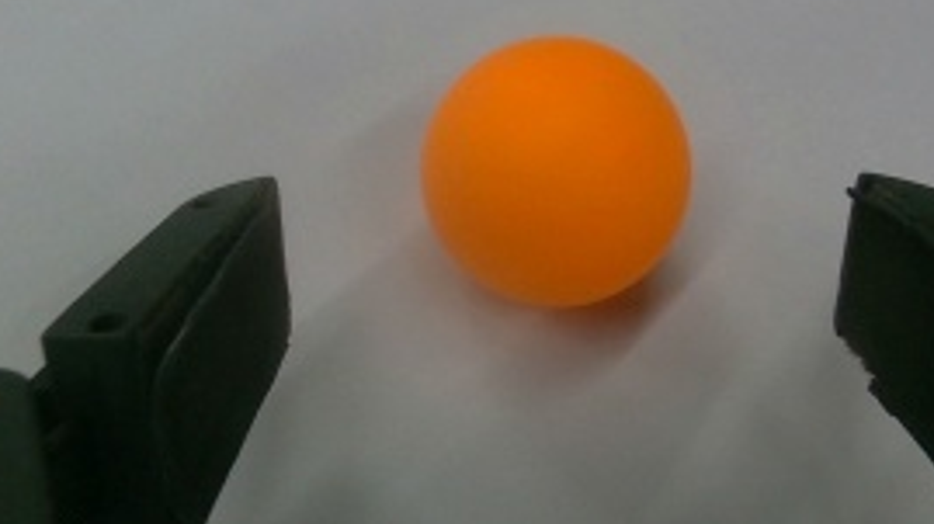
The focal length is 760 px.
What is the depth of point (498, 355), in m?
0.116
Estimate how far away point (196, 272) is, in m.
0.071
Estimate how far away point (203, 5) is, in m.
0.154
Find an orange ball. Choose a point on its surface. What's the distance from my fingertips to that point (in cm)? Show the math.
Where the fingertips would meet: at (554, 224), depth ~ 11.4 cm
Orange ball: at (553, 171), depth ~ 9.7 cm
Ahead = object depth - fingertip depth = 9.7 - 11.4 = -1.7 cm
Right of the fingertips ~ -0.1 cm
Down from the fingertips ~ -0.8 cm
Total distance = sqrt(ahead**2 + right**2 + down**2) = sqrt((-1.7)**2 + (-0.1)**2 + (-0.8)**2) = 1.9 cm
